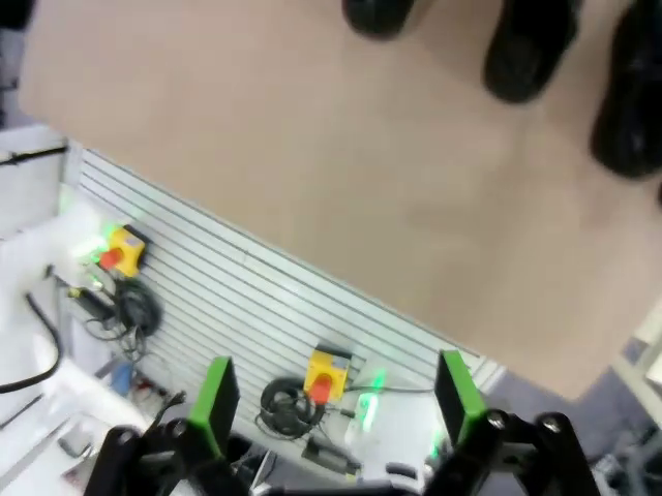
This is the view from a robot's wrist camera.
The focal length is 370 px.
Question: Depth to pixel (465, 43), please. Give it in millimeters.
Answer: 352 millimeters

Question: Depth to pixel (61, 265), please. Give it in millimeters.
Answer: 653 millimeters

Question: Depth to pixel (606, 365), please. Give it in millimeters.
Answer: 440 millimeters

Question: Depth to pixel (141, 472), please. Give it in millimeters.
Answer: 89 millimeters

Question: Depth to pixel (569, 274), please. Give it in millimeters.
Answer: 414 millimeters

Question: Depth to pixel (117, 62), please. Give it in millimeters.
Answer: 460 millimeters

